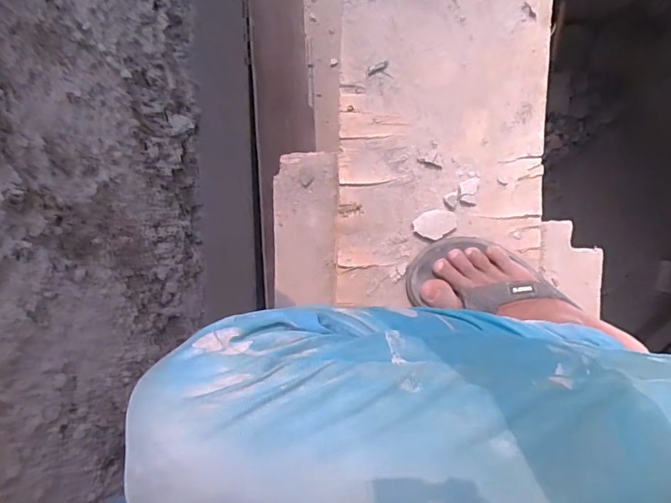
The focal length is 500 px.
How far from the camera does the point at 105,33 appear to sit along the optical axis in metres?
0.456

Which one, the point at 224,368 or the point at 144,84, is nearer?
the point at 224,368

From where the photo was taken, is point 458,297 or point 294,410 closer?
point 294,410

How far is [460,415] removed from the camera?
25.3 centimetres

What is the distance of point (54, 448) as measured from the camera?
34.7 cm

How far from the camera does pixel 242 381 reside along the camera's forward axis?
250 mm

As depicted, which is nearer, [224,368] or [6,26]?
[224,368]

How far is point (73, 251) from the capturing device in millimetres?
380

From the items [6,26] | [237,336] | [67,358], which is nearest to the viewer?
[237,336]

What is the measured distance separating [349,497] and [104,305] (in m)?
0.298

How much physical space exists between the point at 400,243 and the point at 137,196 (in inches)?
11.66

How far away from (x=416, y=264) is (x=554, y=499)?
35.4 centimetres

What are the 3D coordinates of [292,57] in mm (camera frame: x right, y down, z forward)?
(-172, -772, 1990)

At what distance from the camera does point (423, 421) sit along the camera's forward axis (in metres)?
0.249

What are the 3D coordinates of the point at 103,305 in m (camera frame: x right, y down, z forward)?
(-0.202, 0.047, 0.434)

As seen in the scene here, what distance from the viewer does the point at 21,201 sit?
31.1cm

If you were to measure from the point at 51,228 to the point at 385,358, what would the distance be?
0.251 meters

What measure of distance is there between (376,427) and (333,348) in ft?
0.161

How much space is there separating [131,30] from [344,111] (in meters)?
0.242

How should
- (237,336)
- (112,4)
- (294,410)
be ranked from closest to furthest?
(294,410)
(237,336)
(112,4)

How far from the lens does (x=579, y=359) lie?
314 millimetres

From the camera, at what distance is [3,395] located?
28.5 centimetres

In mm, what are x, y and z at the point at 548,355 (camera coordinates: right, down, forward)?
(134, 65, 315)
